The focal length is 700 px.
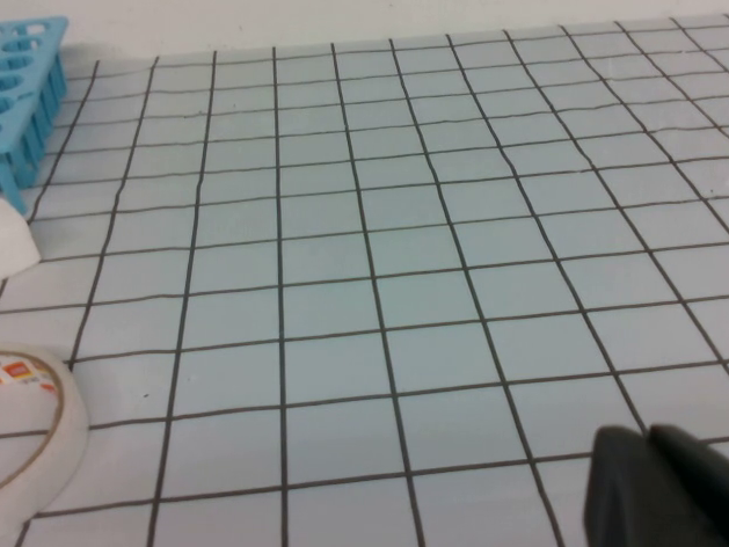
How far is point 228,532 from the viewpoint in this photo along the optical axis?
0.250 metres

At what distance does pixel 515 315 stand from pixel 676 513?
0.815 ft

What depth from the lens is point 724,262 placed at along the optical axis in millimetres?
360

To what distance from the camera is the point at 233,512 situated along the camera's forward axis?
25.6cm

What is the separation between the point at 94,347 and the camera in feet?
1.049

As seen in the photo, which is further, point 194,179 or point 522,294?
point 194,179

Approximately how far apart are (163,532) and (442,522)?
0.327ft

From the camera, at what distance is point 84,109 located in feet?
1.634

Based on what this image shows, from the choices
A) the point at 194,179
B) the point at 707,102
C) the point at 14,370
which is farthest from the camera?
the point at 707,102

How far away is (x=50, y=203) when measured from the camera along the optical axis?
41.0 centimetres

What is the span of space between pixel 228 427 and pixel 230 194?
6.70 inches

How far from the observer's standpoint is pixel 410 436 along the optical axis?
28.0 centimetres

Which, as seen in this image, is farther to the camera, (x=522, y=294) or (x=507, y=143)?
(x=507, y=143)

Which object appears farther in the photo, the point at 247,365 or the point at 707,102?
the point at 707,102

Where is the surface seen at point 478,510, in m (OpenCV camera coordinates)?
(0.041, 0.086, 0.256)

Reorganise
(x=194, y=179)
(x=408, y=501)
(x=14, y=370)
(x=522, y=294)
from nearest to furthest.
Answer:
(x=408, y=501) → (x=14, y=370) → (x=522, y=294) → (x=194, y=179)

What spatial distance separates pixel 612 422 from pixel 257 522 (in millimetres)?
145

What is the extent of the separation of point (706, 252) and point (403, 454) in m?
0.203

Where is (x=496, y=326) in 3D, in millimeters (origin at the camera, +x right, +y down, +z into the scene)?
(61, 25, 327)

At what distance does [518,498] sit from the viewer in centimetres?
25.9

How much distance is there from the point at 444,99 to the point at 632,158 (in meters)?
0.135

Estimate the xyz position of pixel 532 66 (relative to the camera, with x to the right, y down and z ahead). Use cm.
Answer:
(12.6, -15.6, 53.4)

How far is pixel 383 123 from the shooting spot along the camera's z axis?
47.4 centimetres
